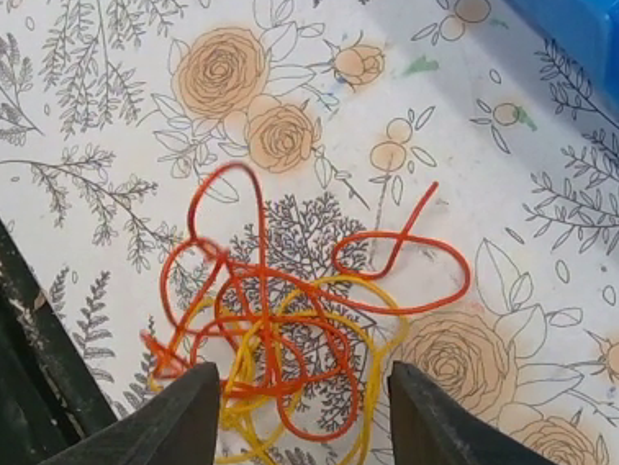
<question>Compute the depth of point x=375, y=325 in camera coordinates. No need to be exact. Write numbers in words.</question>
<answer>two hundred sixteen millimetres</answer>
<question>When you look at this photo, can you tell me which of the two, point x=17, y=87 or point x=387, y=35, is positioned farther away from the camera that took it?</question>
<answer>point x=17, y=87</answer>
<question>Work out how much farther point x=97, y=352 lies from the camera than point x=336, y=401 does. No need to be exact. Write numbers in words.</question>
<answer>thirty-four millimetres</answer>
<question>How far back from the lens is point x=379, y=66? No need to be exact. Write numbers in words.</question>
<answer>two hundred forty-two millimetres</answer>
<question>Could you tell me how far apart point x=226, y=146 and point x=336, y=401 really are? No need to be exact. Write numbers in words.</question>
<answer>one hundred seven millimetres</answer>
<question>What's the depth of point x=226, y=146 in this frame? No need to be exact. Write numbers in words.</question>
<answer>two hundred fifty-four millimetres</answer>
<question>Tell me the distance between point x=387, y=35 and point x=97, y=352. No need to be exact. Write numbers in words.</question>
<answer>one hundred sixty-three millimetres</answer>
